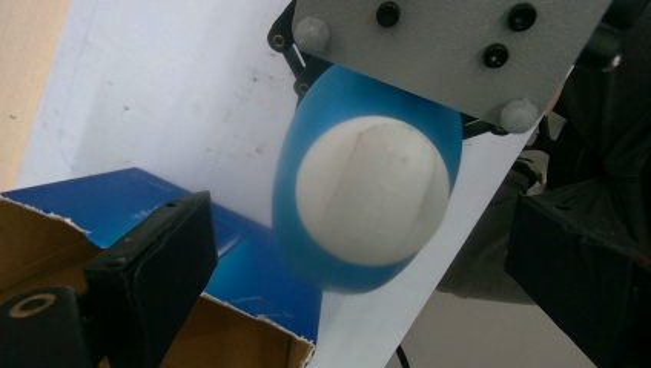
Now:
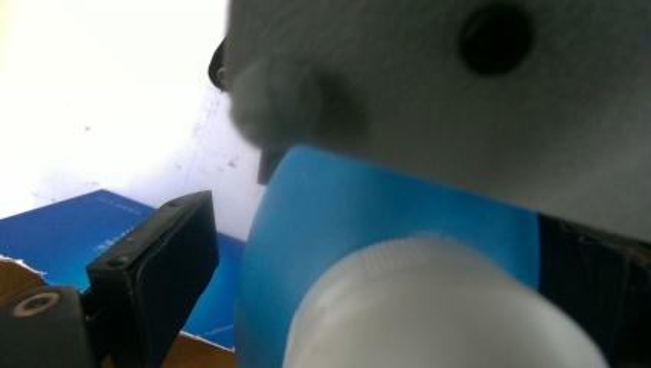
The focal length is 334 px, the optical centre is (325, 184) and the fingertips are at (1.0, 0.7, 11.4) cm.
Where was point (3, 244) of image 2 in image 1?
[51, 205]
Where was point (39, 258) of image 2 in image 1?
[83, 219]
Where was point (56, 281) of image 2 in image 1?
[100, 240]
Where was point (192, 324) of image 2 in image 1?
[219, 289]
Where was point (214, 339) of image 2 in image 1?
[240, 307]
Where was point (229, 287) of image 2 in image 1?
[253, 264]
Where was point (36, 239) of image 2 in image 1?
[80, 203]
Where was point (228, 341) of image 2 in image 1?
[253, 309]
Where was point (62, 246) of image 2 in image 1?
[102, 211]
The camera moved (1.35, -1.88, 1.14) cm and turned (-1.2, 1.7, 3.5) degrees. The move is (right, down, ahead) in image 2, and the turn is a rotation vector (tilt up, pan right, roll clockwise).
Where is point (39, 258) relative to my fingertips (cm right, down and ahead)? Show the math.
In image 1: (83, 219)
Lens distortion: small
Corrected for the turn = (83, 219) rotated by (1.2, -1.7, -3.5) degrees = (71, 228)
Parallax in x = 71 - 39 = 32 px
Pixels from centre = 71 - 325 = -254 px
Depth = (focal length × move right - pixels from centre × move ahead) / parallax = (334 × 1.35 - (-254) × 1.14) / 32 = (450.9 - (-289.56)) / 32 = 740.46 / 32 = 23.1 cm
Right of the camera ≈ -20.0 cm
Down from the camera ≈ 5.2 cm
From the fingertips = (right, down, depth) - fingertips = (-20.0, 5.2, 23.1) - (1.0, 0.7, 11.4) = (-21.0, 4.5, 11.7) cm
If I closed now, would that point be between the fingertips? no
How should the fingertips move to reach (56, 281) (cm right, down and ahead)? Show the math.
In image 1: (100, 240)
Lens distortion: small
Corrected for the turn = (100, 240) rotated by (1.2, -1.7, -3.5) degrees = (90, 248)
Parallax in x = 90 - 56 = 34 px
Pixels from centre = 90 - 325 = -235 px
Depth = (focal length × move right - pixels from centre × move ahead) / parallax = (334 × 1.35 - (-235) × 1.14) / 34 = (450.9 - (-267.9)) / 34 = 718.8 / 34 = 21.1 cm
Right of the camera ≈ -17.2 cm
Down from the camera ≈ 6.2 cm
From the fingertips = (right, down, depth) - fingertips = (-17.2, 6.2, 21.1) - (1.0, 0.7, 11.4) = (-18.2, 5.5, 9.7) cm
If I closed now, would that point be between the fingertips? no
